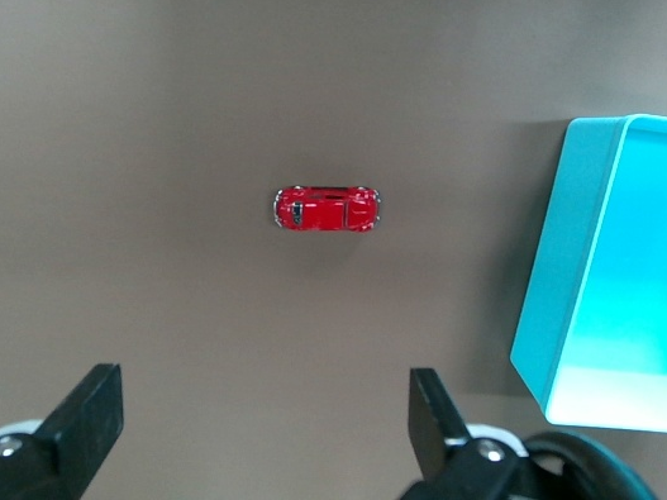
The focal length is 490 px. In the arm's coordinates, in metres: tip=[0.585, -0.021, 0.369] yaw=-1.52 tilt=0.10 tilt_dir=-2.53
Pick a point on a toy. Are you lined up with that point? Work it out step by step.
Toy: at (327, 209)
Where the gripper would land: (269, 184)
Offset right in the picture ≈ 0.059 m
Offset up in the picture ≈ -0.022 m
Picture right, in the arm's axes = (cos(yaw), sin(yaw)) = (cos(-1.52), sin(-1.52)) = (0.051, -0.999)
Picture up, in the arm's axes = (-sin(yaw), cos(yaw)) = (0.999, 0.051)
Move = offset right × picture right + offset up × picture up = 0.059 × (0.051, -0.999) + (-0.022) × (0.999, 0.051) = (-0.019, -0.060) m
New position = tip + move = (0.585, -0.021) + (-0.019, -0.060) = (0.566, -0.081) m
Distance to move = √((-0.019)² + (-0.060)²) = 0.063 m
Lined up (within 0.02 m)? 0.063 ≥ 0.02, so no
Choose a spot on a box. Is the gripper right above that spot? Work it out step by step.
Box: at (577, 247)
Where the gripper would land: (269, 184)
Offset right in the picture ≈ 0.302 m
Offset up in the picture ≈ -0.056 m
Picture right, in the arm's axes = (cos(yaw), sin(yaw)) = (cos(-1.52), sin(-1.52)) = (0.051, -0.999)
Picture up, in the arm's axes = (-sin(yaw), cos(yaw)) = (0.999, 0.051)
Move = offset right × picture right + offset up × picture up = 0.302 × (0.051, -0.999) + (-0.056) × (0.999, 0.051) = (-0.041, -0.305) m
New position = tip + move = (0.585, -0.021) + (-0.041, -0.305) = (0.544, -0.326) m
Distance to move = √((-0.041)² + (-0.305)²) = 0.308 m
Lined up (within 0.02 m)? 0.308 ≥ 0.02, so no
